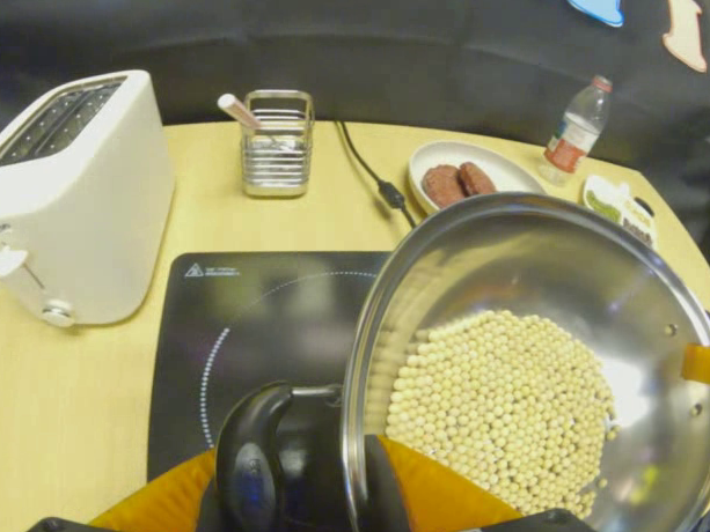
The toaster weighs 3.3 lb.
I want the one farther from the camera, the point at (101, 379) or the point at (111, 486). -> The point at (101, 379).
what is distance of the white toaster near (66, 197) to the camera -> 15.9 cm.
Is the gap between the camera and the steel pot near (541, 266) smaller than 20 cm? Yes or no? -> No.
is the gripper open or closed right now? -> Closed on a handle
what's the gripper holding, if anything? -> It's holding the black handle of a metal pan with pale round beans in it.
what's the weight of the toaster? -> The toaster weighs 3.3 lb.
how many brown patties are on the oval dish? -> There are two patties on the dish.
